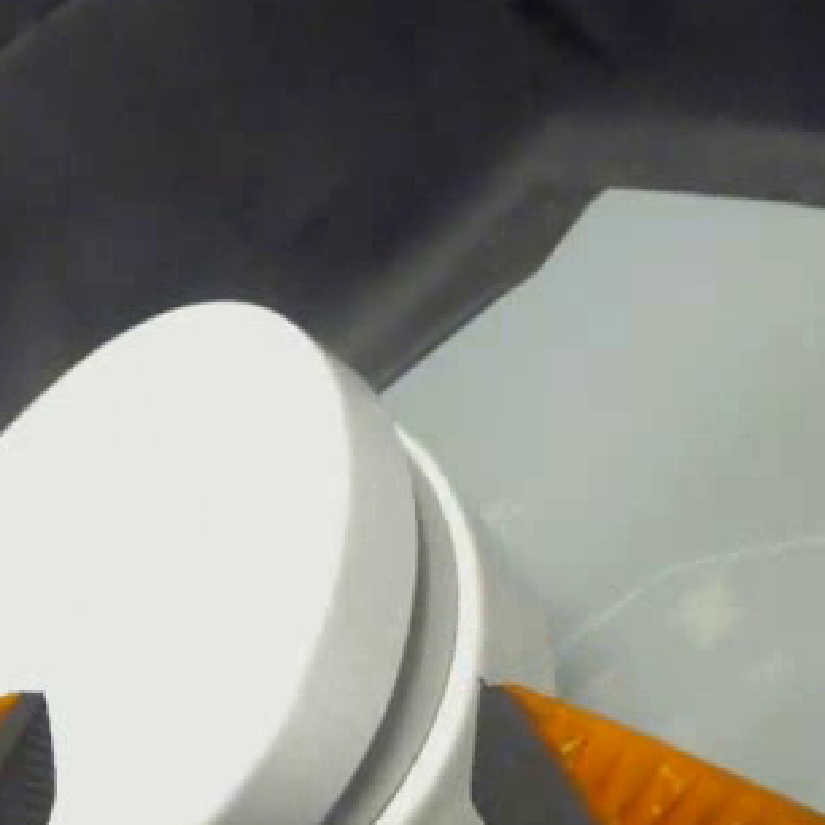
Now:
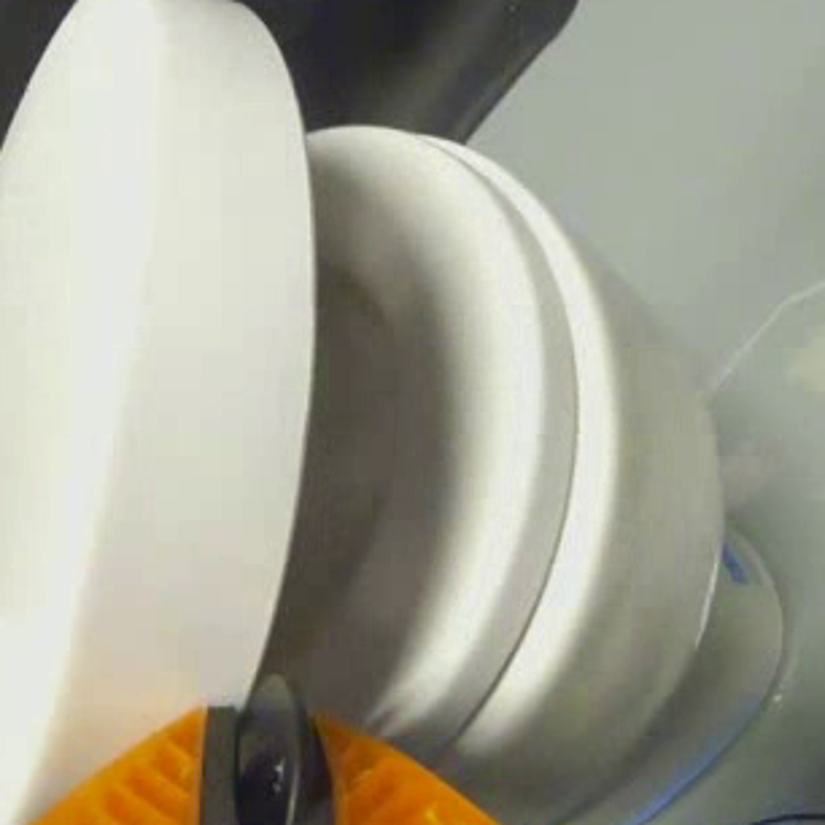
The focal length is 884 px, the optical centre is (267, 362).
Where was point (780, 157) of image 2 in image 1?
[694, 432]
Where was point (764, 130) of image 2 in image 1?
[687, 404]
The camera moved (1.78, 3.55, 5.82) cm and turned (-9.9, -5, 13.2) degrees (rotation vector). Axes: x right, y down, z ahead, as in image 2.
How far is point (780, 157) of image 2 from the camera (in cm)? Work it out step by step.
In image 1: (694, 432)
Lens distortion: too large to triangulate
Estimated depth ≈ 49.6 cm
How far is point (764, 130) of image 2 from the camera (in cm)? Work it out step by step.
In image 1: (687, 404)
Lens distortion: too large to triangulate
Estimated depth ≈ 51.3 cm
